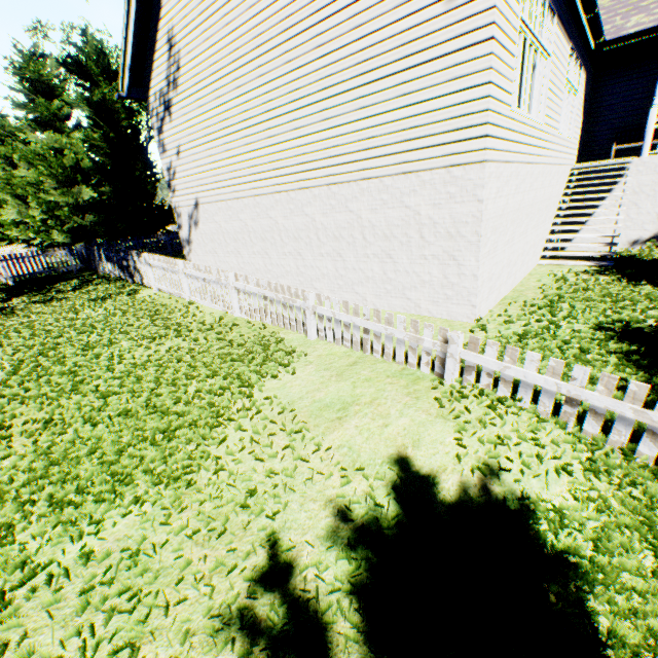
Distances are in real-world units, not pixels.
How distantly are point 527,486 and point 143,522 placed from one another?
3397 millimetres

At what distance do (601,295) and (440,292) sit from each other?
3.40m

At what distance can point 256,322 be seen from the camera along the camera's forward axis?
284 inches

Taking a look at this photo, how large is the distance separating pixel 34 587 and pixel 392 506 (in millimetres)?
2710

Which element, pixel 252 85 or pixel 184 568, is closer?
pixel 184 568

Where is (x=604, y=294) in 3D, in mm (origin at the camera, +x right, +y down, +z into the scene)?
(5505, -689, 6586)

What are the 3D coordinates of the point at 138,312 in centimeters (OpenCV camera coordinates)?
(-508, -45, 877)

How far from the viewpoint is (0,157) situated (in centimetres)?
2825

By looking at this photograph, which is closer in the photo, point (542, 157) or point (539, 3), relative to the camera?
point (539, 3)

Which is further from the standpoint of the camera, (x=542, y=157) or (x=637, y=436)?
(x=542, y=157)

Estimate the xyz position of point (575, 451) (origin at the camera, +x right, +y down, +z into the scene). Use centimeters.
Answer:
(231, 115, 308)

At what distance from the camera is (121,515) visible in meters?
2.88

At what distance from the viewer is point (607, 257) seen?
892 cm

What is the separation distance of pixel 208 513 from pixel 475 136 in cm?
596

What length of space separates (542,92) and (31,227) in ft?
120

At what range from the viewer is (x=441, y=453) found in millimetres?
3219

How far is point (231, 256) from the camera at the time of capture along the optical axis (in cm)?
1011

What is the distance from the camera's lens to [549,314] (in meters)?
6.03

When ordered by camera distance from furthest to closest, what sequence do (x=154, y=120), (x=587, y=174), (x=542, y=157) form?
(x=587, y=174), (x=154, y=120), (x=542, y=157)

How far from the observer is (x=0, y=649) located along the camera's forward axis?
2.05 m

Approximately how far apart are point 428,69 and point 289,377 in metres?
5.17

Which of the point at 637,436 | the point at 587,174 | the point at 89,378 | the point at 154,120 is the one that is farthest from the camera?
the point at 587,174

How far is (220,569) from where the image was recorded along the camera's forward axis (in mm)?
2438
